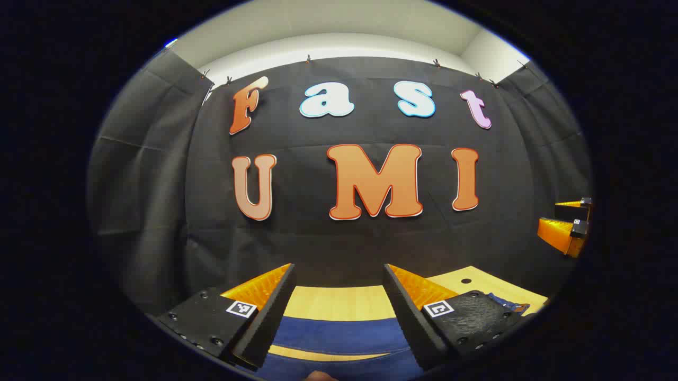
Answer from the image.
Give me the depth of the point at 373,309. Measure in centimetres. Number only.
50.7
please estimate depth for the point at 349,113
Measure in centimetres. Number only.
64.3
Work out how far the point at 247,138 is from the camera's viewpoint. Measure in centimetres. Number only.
70.2
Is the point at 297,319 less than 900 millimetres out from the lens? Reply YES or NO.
YES
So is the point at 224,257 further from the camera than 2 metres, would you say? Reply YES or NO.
NO
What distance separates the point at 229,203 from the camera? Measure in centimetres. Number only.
74.2
